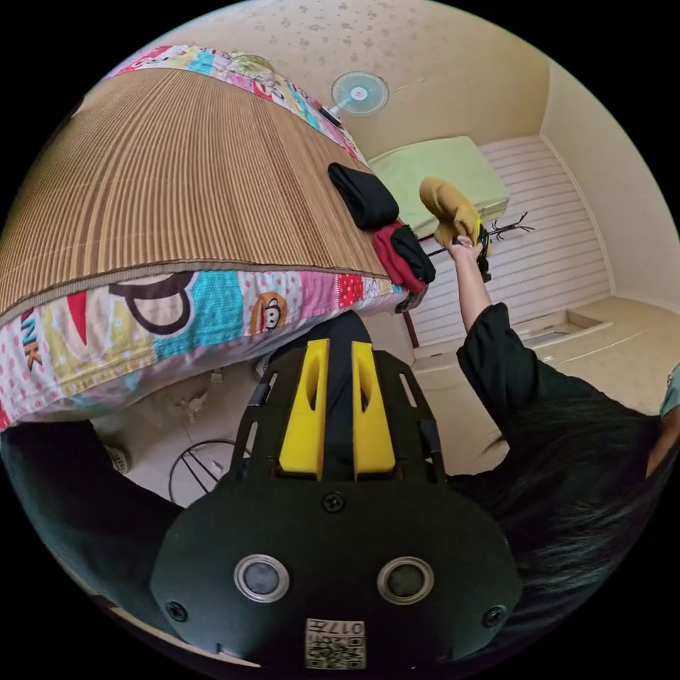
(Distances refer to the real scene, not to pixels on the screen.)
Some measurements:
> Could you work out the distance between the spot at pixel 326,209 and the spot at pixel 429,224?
1.749 m
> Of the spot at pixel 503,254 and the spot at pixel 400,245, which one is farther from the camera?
the spot at pixel 503,254
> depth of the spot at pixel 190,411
0.621 m
